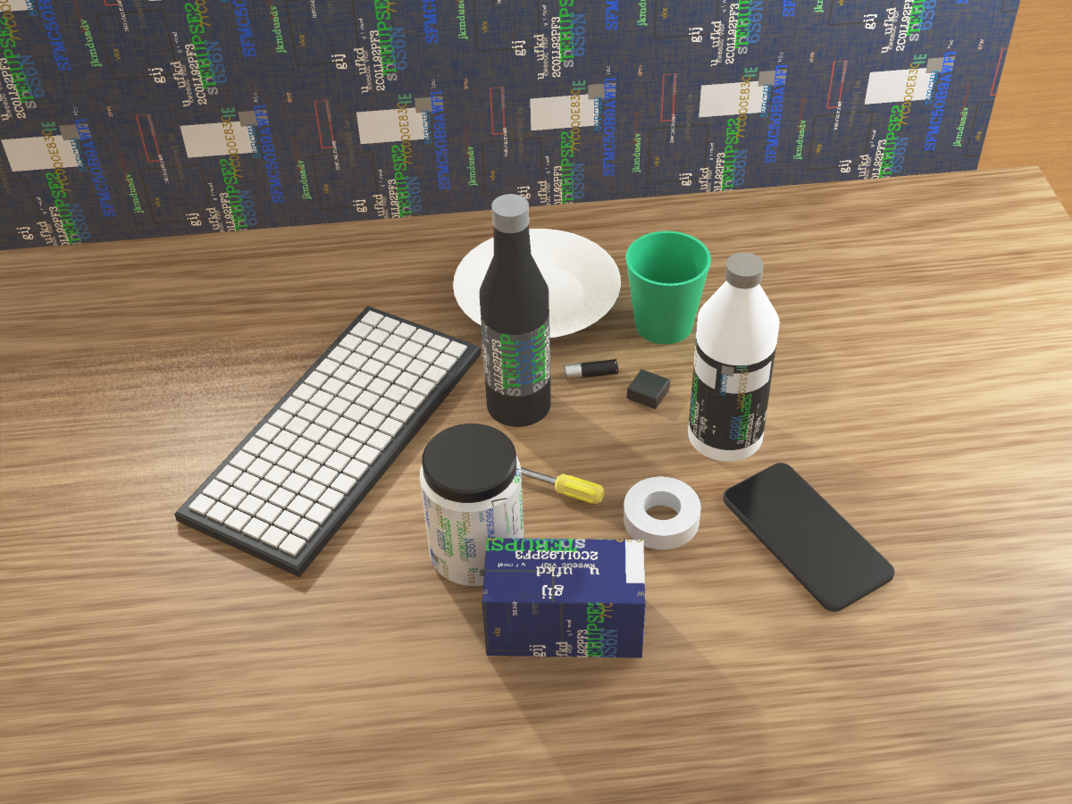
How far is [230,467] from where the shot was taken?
1200mm

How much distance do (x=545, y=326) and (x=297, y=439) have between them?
0.25 m

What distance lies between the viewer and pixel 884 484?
1.19 meters

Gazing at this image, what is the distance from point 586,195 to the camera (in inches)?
65.93

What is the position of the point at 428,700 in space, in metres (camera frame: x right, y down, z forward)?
(-0.083, 0.230, 1.050)

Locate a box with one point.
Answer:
(564, 598)

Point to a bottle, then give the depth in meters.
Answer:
(733,364), 1.129 meters

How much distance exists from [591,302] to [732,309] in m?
0.27

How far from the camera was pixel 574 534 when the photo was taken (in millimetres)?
1161

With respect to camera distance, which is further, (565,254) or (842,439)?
(565,254)

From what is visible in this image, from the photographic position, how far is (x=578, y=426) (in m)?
1.25

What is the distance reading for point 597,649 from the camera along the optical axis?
106.6 centimetres

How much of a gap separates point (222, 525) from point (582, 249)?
474 millimetres

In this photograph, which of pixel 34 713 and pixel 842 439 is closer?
pixel 34 713

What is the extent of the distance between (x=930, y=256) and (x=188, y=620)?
819 mm

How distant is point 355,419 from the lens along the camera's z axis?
1.24 metres

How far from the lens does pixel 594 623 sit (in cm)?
104.1

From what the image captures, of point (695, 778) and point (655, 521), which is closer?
point (695, 778)

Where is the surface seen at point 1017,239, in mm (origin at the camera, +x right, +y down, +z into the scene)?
(502, -169, 1421)
